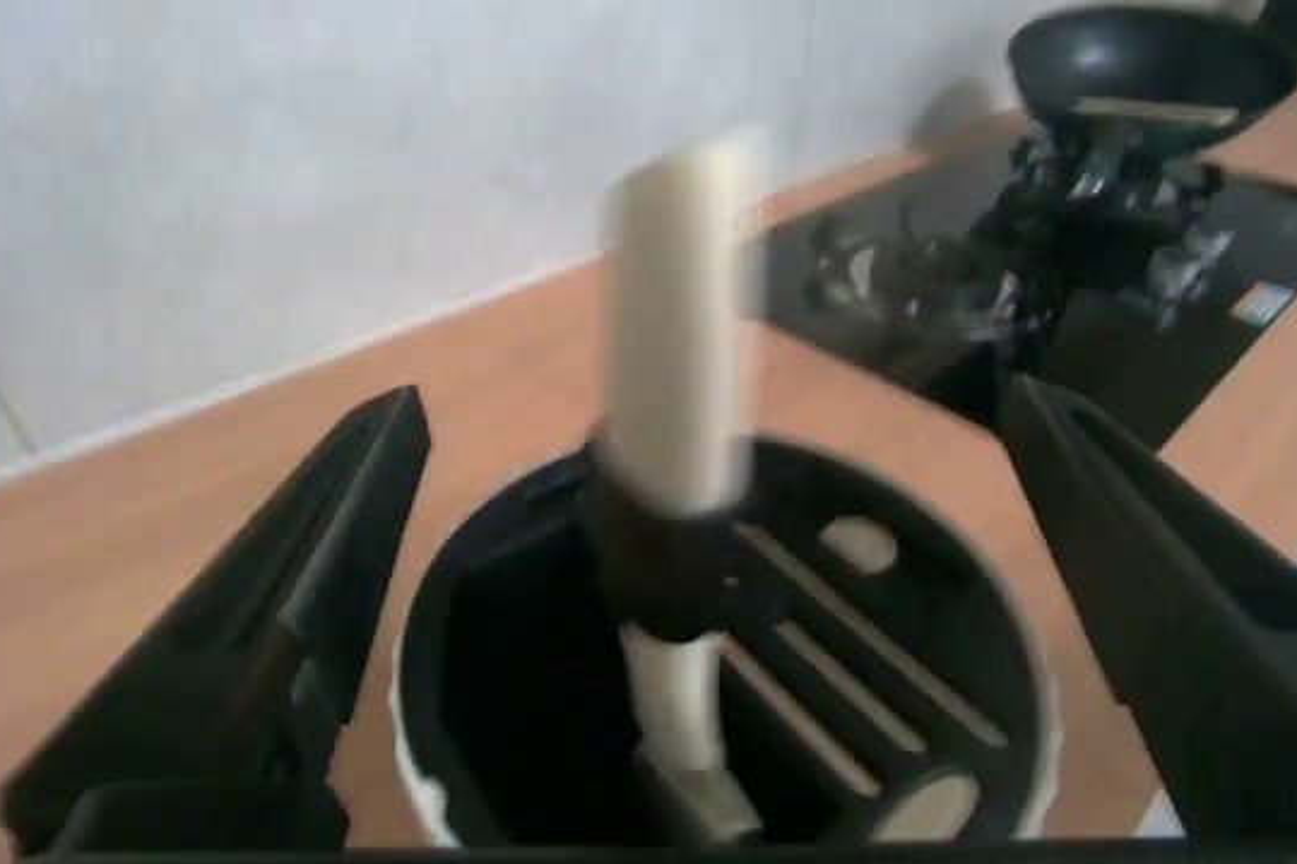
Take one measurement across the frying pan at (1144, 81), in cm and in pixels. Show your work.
Real span ≈ 27.5 cm
Edge pixels: (1011, 66), (1286, 97)
Span in pixels = sqrt((1286 - 1011)^2 + (97 - 66)^2) = 277 px
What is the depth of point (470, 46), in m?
0.581
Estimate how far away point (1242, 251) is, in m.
0.779
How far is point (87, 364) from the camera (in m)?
0.510
